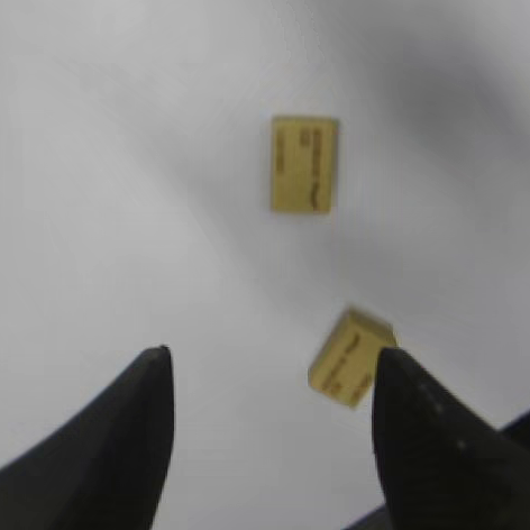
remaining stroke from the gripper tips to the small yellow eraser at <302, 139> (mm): 89
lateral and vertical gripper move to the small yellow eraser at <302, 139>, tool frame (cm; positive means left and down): [-1.1, -4.0]
